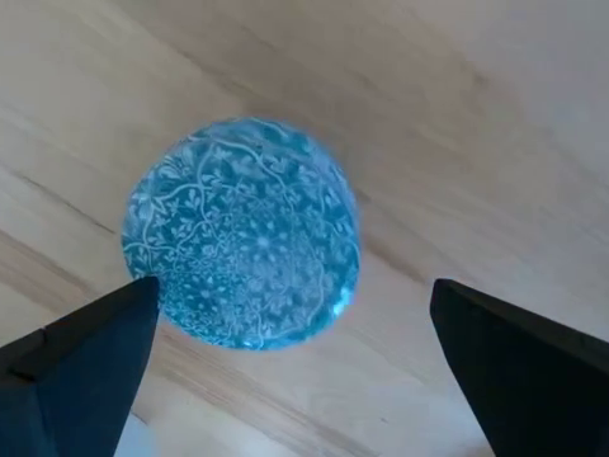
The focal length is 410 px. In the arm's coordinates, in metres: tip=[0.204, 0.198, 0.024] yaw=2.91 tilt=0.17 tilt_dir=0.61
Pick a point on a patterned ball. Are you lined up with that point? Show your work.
Patterned ball: at (241, 234)
Where the gripper would land: (301, 296)
Gap right in the picture: about -0.014 m
Gap up in the picture: about 0.021 m
Picture right, in the arm's axes = (cos(yaw), sin(yaw)) = (cos(2.91), sin(2.91)) = (-0.973, 0.230)
Picture up, in the arm's axes = (-sin(yaw), cos(yaw)) = (-0.230, -0.973)
Move = gap right * picture right + gap up * picture up = -0.014 * (-0.973, 0.230) + 0.021 * (-0.230, -0.973) = (0.009, -0.024) m
Goal = tip + move = (0.204, 0.198) + (0.009, -0.024) = (0.213, 0.174) m
Distance to move = sqrt(0.009^2 + (-0.024)^2) = 0.026 m
Lined up (within 0.02 m)? 0.026 >= 0.02, so no
